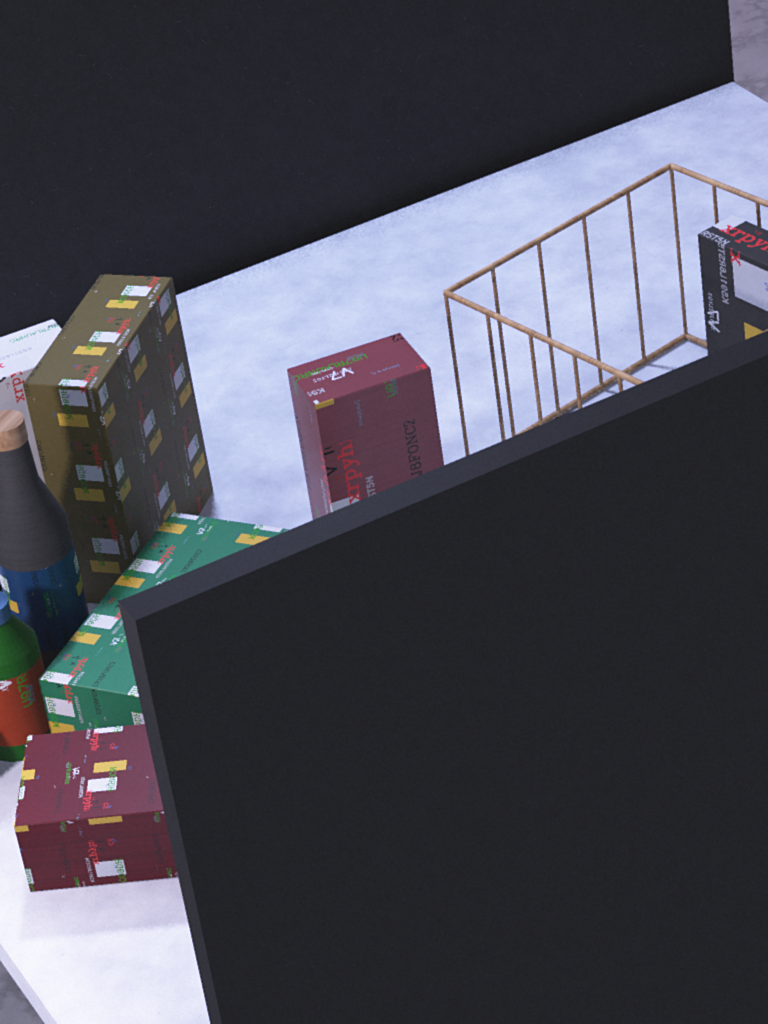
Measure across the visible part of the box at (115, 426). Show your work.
True size ≈ 21.1 cm
Edges: (89, 290), (139, 550)
Size in pixels = √((139 - 89)² + (550 - 290)²) = 265 px
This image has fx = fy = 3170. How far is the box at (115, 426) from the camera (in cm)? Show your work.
Depth = focal length · true size / size in pixels = 3170 · 21.1 / 265 = 252.4 cm
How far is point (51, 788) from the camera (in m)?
2.244
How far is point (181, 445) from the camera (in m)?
2.572
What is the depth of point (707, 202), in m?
2.941
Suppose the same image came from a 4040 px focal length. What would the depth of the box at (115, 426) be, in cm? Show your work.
Depth = focal length · true size / size in pixels = 4040 · 21.1 / 265 = 321.7 cm
